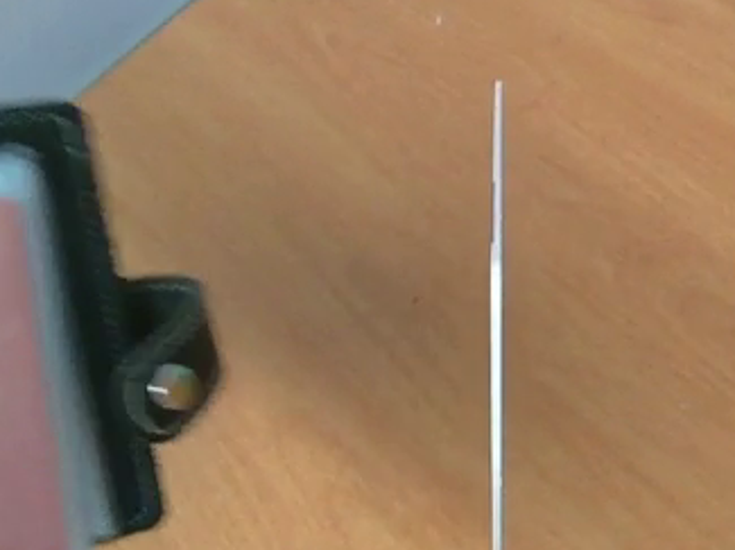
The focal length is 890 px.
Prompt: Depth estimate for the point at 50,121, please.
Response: 18.8 cm

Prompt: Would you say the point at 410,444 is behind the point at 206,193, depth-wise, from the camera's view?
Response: No

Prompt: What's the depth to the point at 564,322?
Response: 44.8 cm

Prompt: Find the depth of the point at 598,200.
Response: 47.8 cm

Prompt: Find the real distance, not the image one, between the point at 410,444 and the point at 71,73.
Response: 50.0 cm

